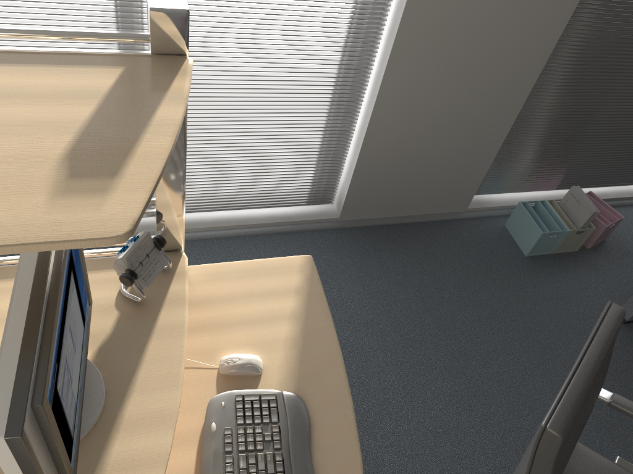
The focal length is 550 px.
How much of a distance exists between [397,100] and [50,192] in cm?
190

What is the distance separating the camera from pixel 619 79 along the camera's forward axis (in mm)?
2825

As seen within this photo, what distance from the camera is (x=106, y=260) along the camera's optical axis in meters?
1.42

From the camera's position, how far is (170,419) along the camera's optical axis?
1174 millimetres

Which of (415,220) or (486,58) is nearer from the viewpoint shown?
(486,58)

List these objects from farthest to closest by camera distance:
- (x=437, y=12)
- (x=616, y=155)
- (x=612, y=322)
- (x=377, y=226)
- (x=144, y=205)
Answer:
(x=616, y=155)
(x=377, y=226)
(x=437, y=12)
(x=612, y=322)
(x=144, y=205)

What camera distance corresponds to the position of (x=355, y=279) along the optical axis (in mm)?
2719

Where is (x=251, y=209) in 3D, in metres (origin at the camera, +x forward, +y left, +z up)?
(2.84, 0.34, 0.14)

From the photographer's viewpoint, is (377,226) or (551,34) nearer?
(551,34)

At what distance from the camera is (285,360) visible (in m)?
1.50

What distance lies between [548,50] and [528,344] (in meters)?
1.37

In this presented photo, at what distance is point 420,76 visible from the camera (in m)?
2.37

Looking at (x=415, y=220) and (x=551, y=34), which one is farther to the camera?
(x=415, y=220)

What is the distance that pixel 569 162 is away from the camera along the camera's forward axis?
10.6ft

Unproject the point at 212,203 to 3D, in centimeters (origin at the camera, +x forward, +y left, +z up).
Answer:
(269, 51, 17)

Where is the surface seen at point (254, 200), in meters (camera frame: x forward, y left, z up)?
(2.75, 0.31, 0.18)

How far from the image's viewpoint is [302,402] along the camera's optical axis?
1416mm

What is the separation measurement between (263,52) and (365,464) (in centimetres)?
165

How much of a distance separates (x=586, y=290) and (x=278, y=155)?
1829mm

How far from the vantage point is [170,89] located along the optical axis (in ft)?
3.24

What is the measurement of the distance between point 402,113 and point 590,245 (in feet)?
5.02

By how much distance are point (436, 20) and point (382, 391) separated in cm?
154

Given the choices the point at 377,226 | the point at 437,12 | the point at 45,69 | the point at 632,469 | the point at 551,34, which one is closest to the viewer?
the point at 45,69
